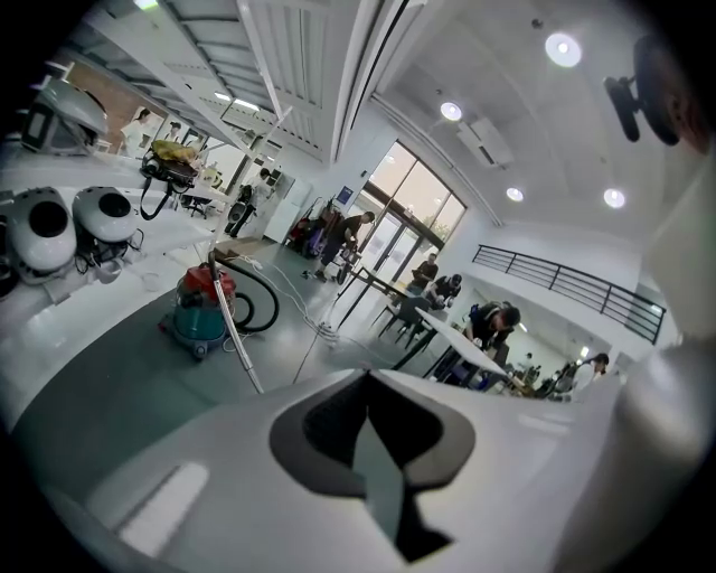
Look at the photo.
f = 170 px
> Which has the lower depth value, the spot at 388,336 or the spot at 307,297?
spot at 307,297
> What's the depth of the spot at 297,199 in this frame? Use m. Leave out the unit.
3.85
> Is it the case that the spot at 374,158 is closer to the camera than the spot at 265,255? Yes or no?
no
